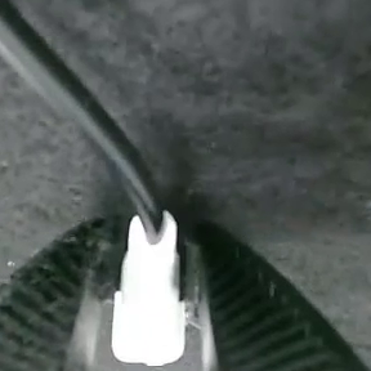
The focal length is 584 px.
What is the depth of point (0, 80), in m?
0.090
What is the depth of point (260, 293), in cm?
10.4
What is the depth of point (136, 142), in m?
0.100
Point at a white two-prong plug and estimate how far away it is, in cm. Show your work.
Pixel: (147, 302)
Endpoints: (120, 287), (180, 291)
Apparent size = √((180 − 120)² + (291 − 287)²) = 60 px
Actual size ≈ 1.2 cm
Distance = focal length × actual size / apparent size = 584 × 1.2 / 60 = 11.7 cm
